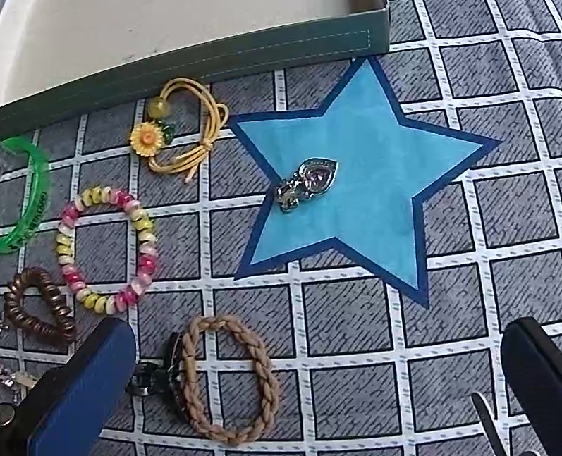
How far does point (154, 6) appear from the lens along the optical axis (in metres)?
0.258

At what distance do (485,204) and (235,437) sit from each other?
0.515 feet

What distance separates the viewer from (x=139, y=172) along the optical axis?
23.1 cm

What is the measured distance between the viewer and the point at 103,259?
22.3 centimetres

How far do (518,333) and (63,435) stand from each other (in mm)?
103

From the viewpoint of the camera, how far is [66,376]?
8.3 centimetres

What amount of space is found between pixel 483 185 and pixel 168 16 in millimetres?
216

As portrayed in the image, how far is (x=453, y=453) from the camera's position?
0.163 metres

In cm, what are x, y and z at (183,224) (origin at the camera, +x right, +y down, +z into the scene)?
(-4.9, -0.1, 21.7)

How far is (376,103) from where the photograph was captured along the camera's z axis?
8.26 inches

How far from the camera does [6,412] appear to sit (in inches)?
2.71

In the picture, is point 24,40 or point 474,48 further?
point 24,40

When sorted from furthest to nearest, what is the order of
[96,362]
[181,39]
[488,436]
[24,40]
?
1. [24,40]
2. [181,39]
3. [488,436]
4. [96,362]

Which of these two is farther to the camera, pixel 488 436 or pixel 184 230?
pixel 184 230

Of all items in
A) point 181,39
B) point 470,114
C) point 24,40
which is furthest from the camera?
point 24,40

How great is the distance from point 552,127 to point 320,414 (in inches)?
7.05

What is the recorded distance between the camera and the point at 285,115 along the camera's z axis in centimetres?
21.9

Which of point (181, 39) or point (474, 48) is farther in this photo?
point (181, 39)

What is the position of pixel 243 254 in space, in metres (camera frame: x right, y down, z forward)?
(-0.018, 0.012, 0.206)

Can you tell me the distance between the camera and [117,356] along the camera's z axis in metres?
0.101

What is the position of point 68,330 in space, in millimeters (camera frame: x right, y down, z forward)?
(-111, 55, 203)

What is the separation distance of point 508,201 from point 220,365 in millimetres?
156

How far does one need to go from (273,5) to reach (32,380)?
26.4 centimetres
